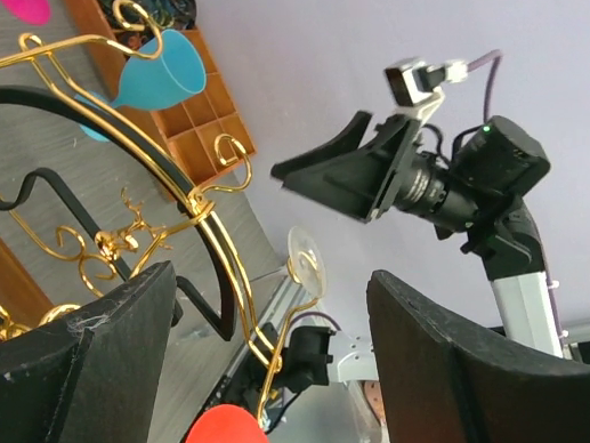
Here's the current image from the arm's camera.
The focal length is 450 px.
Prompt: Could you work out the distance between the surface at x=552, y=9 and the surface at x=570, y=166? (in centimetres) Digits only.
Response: 25.0

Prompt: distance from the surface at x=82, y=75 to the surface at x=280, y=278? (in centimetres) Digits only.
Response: 52.1

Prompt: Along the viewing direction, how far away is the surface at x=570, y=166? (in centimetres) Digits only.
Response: 76.0

